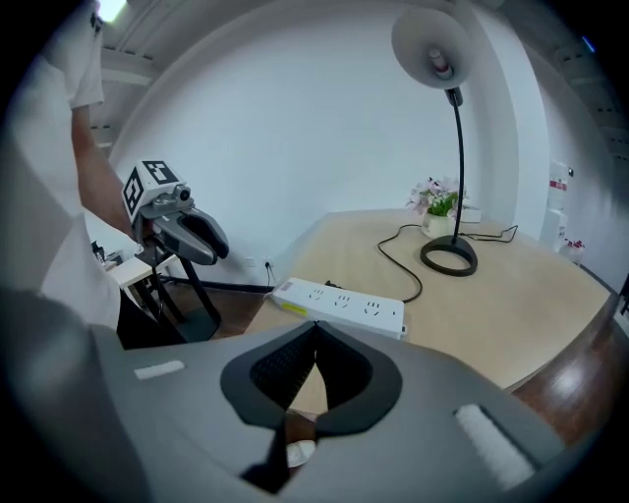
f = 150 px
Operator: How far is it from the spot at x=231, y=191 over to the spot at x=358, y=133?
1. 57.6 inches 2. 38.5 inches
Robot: 2. 38.5 inches
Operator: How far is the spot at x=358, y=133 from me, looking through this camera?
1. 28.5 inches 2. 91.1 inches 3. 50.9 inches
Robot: 1. 28.5 inches
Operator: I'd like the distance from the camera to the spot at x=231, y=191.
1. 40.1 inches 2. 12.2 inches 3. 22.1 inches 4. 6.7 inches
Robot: 1. 40.1 inches
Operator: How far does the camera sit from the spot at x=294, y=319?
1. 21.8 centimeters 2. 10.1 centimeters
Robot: 1. 21.8 centimeters
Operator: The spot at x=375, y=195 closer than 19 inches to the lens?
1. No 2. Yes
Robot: 1. No
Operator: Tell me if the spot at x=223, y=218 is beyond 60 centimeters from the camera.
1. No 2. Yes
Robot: 2. Yes
